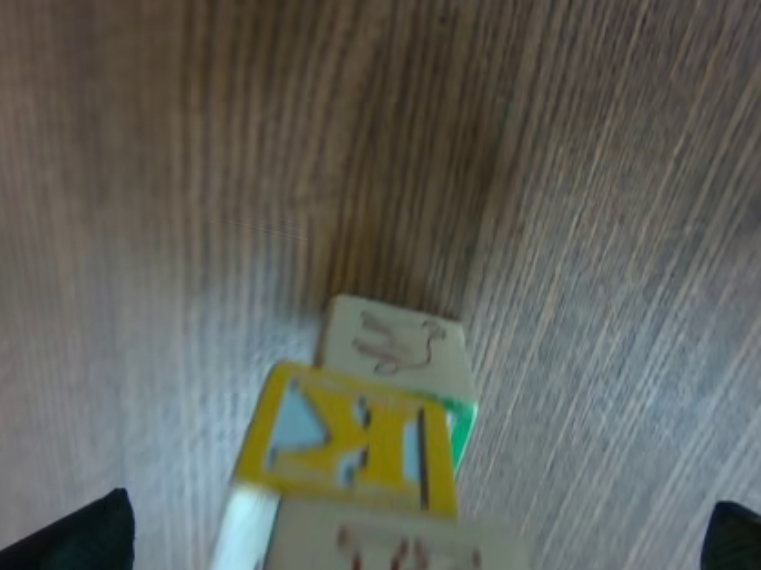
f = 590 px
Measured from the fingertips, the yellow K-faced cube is 2.3cm away.
